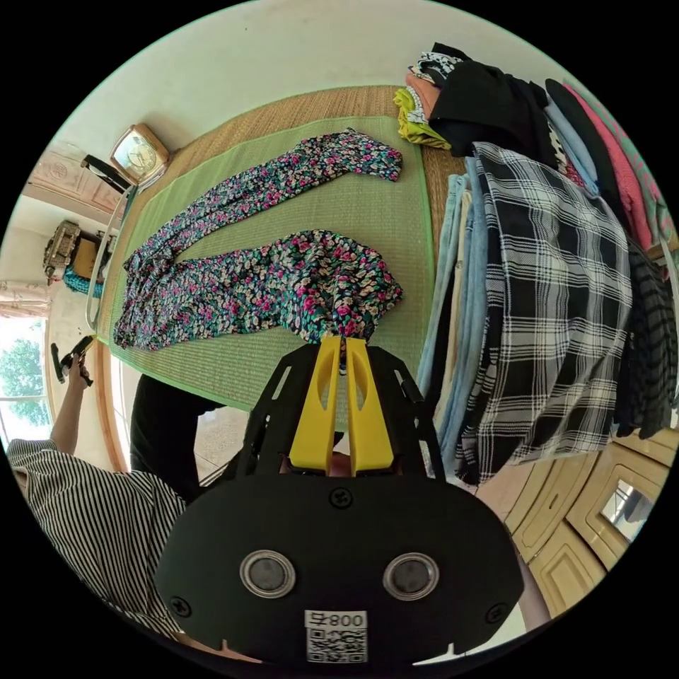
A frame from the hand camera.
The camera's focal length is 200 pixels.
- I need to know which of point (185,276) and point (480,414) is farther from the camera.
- point (185,276)
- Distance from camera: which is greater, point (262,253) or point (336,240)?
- point (262,253)
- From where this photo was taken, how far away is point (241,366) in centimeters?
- 29.7 cm
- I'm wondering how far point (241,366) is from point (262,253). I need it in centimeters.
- 18.5 cm
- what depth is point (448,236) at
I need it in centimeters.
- 22.6 cm
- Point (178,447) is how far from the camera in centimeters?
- 36.7 cm
